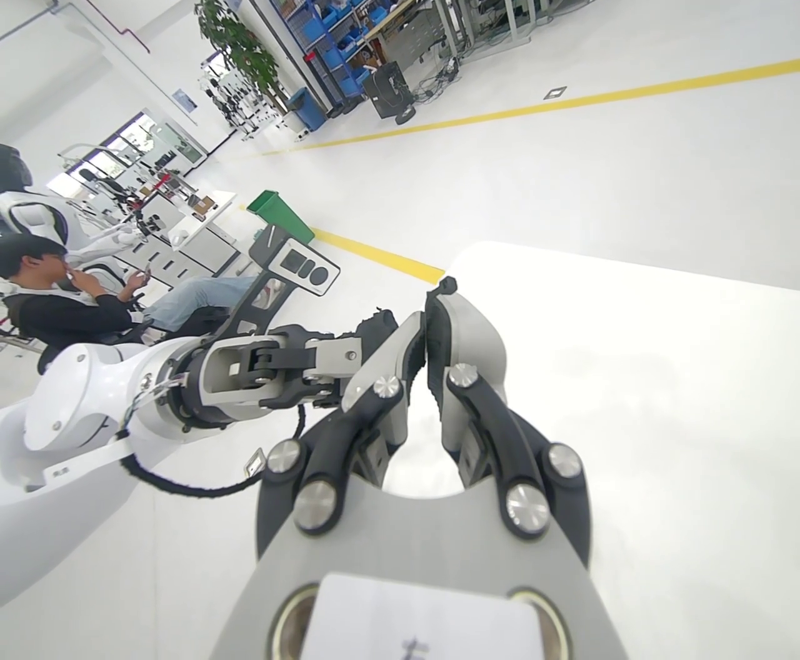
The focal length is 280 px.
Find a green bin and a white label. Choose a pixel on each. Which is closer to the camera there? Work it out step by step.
Green bin: pixel (267, 205), depth ≈ 216.4 cm
White label: pixel (362, 617), depth ≈ 4.3 cm
Compare the depths: 4.3 < 216.4
Closer to the camera: white label
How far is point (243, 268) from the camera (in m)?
2.859
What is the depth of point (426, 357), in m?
0.117
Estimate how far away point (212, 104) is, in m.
5.463
